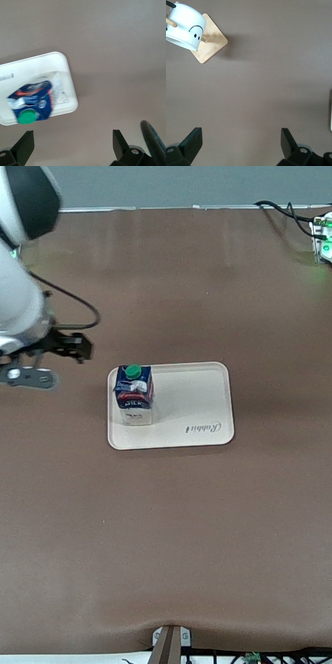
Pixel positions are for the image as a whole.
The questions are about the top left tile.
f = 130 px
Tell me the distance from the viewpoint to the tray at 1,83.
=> Maybe 44.8 centimetres.
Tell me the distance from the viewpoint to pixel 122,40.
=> Maybe 42.1 centimetres.
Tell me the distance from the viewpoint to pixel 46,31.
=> Maybe 41.1 centimetres.
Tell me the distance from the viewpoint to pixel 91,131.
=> Maybe 51.9 centimetres.
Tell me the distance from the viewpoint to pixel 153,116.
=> Maybe 50.3 centimetres.
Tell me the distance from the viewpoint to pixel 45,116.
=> Maybe 28.2 centimetres.
